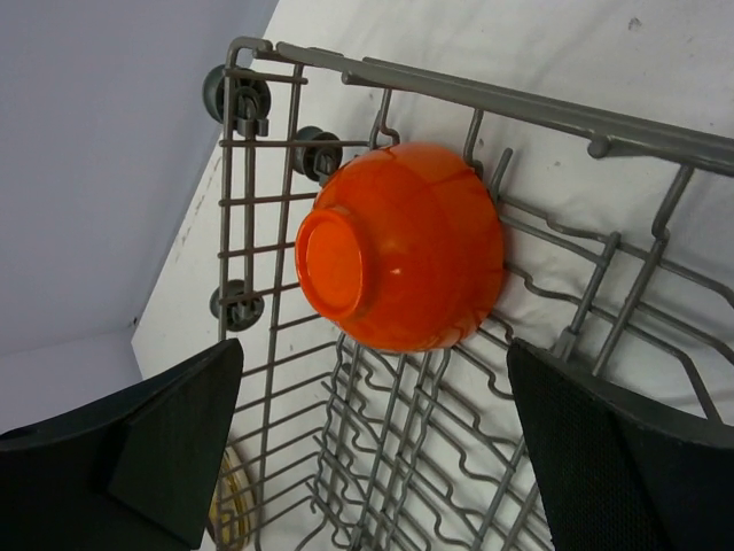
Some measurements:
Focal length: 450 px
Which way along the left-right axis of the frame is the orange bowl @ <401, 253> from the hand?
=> Right
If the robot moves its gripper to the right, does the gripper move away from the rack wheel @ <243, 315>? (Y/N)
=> Y
